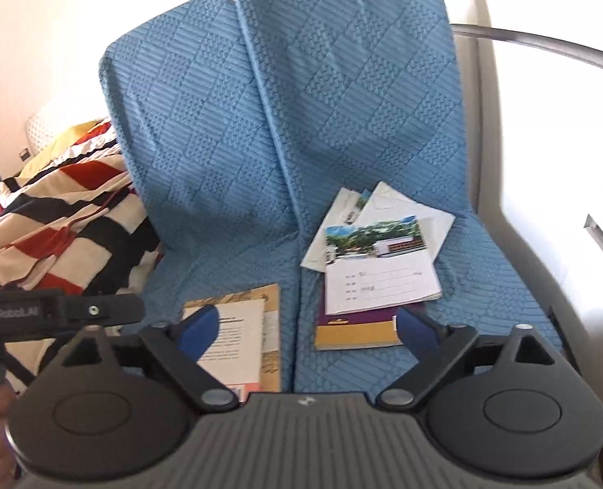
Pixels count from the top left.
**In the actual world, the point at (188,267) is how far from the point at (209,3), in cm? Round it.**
54

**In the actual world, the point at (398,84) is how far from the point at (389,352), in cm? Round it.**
42

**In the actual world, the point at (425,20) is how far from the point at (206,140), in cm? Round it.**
47

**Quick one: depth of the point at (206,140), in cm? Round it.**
56

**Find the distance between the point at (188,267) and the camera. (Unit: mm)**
639

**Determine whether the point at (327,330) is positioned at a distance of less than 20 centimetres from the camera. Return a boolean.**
False

